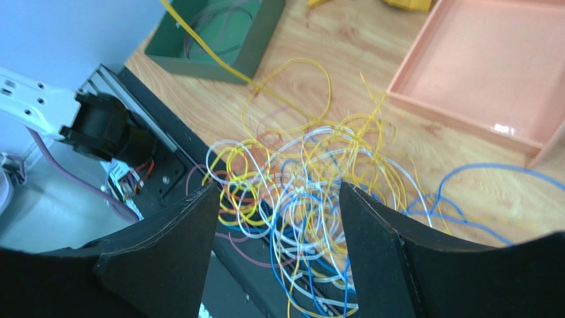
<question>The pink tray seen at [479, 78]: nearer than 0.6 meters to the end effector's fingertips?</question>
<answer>Yes.</answer>
